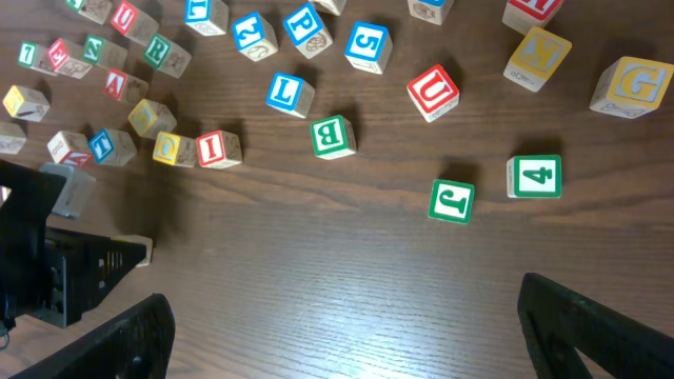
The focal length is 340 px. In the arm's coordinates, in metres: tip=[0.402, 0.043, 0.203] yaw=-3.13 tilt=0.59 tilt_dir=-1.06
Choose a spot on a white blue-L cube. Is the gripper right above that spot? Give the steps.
White blue-L cube: at (305, 26)
Where the gripper would land: (409, 248)
Error right in the image ≈ -0.084 m
Error up in the image ≈ 0.194 m
Image right, in the arm's axes = (cos(yaw), sin(yaw)) = (cos(-3.13), sin(-3.13)) = (-1.000, -0.012)
Image up, in the arm's axes = (-sin(yaw), cos(yaw)) = (0.012, -1.000)
Move = error right × image right + error up × image up = -0.084 × (-1.000, -0.012) + 0.194 × (0.012, -1.000) = (0.086, -0.193) m
New position = tip + move = (0.402, 0.043) + (0.086, -0.193) = (0.488, -0.150) m
Length of the move = √(0.086² + (-0.193)²) = 0.211 m
Lined up (within 0.02 m)? 0.211 ≥ 0.02, so no
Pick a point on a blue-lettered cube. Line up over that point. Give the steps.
Blue-lettered cube: at (291, 91)
Where the gripper would land: (409, 248)
Error right in the image ≈ -0.098 m
Error up in the image ≈ 0.137 m
Image right, in the arm's axes = (cos(yaw), sin(yaw)) = (cos(-3.13), sin(-3.13)) = (-1.000, -0.012)
Image up, in the arm's axes = (-sin(yaw), cos(yaw)) = (0.012, -1.000)
Move = error right × image right + error up × image up = -0.098 × (-1.000, -0.012) + 0.137 × (0.012, -1.000) = (0.100, -0.136) m
New position = tip + move = (0.402, 0.043) + (0.100, -0.136) = (0.502, -0.093) m
Length of the move = √(0.100² + (-0.136)²) = 0.169 m
Lined up before moving (within 0.02 m)? 0.169 ≥ 0.02, so no
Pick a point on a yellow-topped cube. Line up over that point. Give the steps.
Yellow-topped cube: at (543, 48)
Where the gripper would land: (409, 248)
Error right in the image ≈ 0.100 m
Error up in the image ≈ 0.147 m
Image right, in the arm's axes = (cos(yaw), sin(yaw)) = (cos(-3.13), sin(-3.13)) = (-1.000, -0.012)
Image up, in the arm's axes = (-sin(yaw), cos(yaw)) = (0.012, -1.000)
Move = error right × image right + error up × image up = 0.100 × (-1.000, -0.012) + 0.147 × (0.012, -1.000) = (-0.098, -0.148) m
New position = tip + move = (0.402, 0.043) + (-0.098, -0.148) = (0.304, -0.105) m
Length of the move = √((-0.098)² + (-0.148)²) = 0.178 m
Lined up before moving (within 0.02 m)? 0.178 ≥ 0.02, so no
